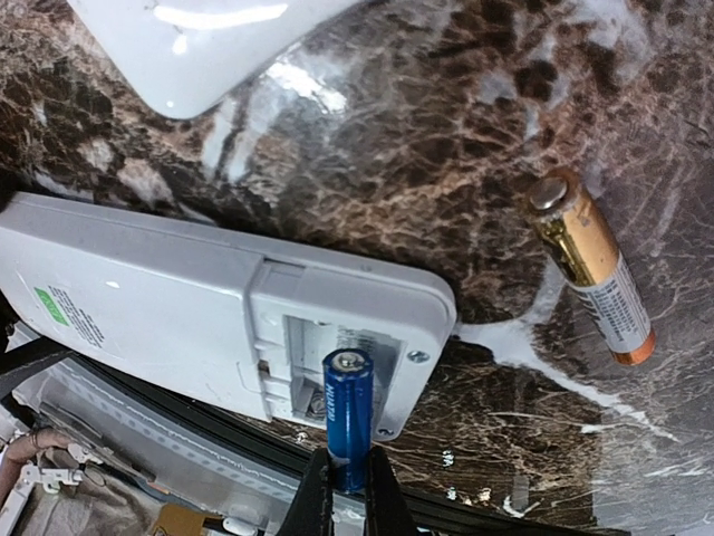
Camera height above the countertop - 5.2 cm.
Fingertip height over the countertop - 2.0 cm.
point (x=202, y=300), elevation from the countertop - 1.6 cm.
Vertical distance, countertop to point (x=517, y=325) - 0.0 cm.
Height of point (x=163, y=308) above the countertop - 1.6 cm.
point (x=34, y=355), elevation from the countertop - 2.5 cm.
